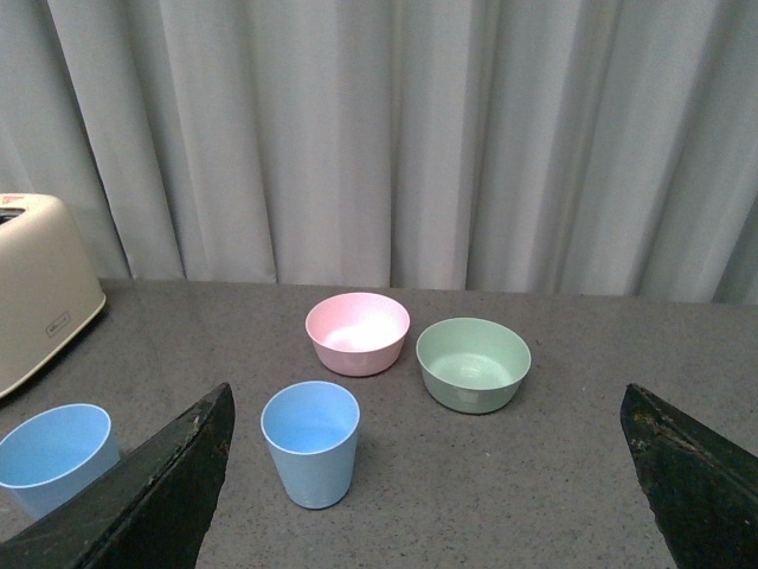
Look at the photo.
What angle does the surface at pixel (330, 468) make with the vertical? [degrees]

7°.

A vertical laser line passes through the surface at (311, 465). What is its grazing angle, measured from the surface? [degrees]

8°.

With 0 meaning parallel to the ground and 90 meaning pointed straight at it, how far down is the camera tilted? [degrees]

30°.

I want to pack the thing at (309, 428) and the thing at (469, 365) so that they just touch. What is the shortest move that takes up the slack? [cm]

10 cm.

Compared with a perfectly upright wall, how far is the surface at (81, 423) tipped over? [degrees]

18°.

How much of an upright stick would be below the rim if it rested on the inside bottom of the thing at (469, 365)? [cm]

4 cm.

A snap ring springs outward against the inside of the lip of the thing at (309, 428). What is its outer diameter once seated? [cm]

7 cm.

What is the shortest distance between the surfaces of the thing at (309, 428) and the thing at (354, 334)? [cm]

9 cm.

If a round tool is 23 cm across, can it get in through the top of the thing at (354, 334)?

No.

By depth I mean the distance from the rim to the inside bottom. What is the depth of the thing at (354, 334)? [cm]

4 cm.

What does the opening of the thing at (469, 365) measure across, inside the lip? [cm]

11 cm.

